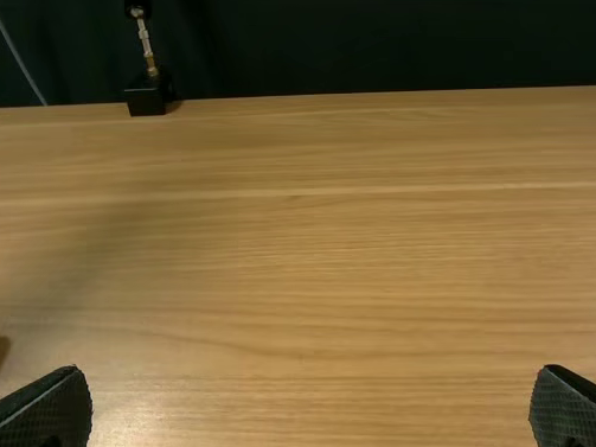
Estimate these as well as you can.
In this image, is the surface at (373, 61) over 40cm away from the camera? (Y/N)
Y
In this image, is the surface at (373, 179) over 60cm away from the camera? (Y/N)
N
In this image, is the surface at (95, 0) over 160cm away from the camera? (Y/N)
N
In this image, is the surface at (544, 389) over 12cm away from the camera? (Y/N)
N
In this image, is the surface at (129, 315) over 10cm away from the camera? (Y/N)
Y
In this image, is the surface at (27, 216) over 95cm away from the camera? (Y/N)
N
